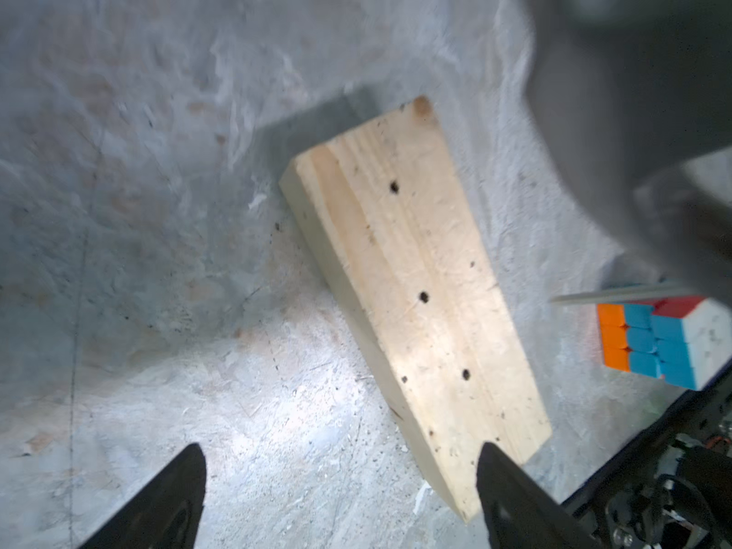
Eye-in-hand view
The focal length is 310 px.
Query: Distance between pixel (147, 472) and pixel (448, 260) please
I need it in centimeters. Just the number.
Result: 18
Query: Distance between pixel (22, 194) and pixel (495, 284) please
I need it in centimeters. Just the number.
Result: 23
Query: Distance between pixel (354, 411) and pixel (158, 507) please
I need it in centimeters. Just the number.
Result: 13
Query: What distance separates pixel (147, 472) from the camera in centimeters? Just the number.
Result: 14
